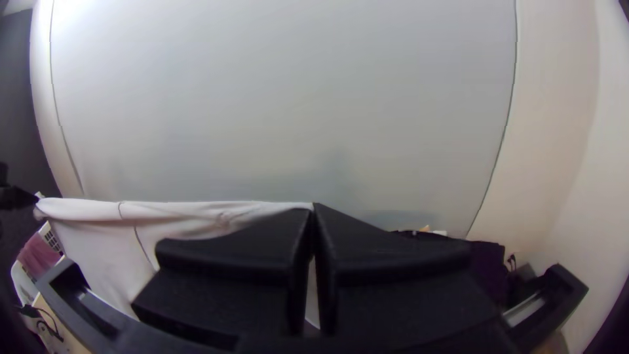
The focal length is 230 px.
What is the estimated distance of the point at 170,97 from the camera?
28.5cm

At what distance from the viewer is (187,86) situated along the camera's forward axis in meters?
0.28

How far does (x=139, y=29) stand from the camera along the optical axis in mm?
261

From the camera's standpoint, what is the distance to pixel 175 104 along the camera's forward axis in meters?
0.29
